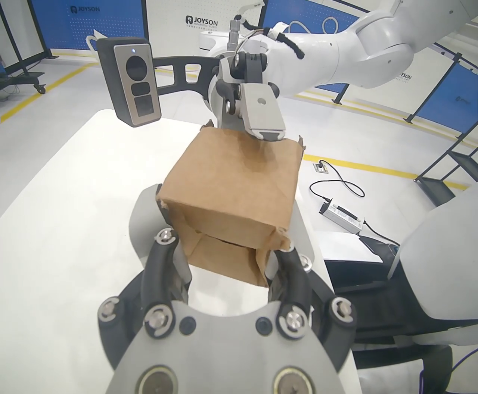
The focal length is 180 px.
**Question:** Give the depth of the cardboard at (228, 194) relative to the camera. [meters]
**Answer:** I'd say 0.102 meters.

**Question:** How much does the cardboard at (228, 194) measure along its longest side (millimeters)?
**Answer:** My estimate is 109 millimeters.

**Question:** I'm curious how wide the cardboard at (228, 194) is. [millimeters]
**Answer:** Roughly 73 millimeters.

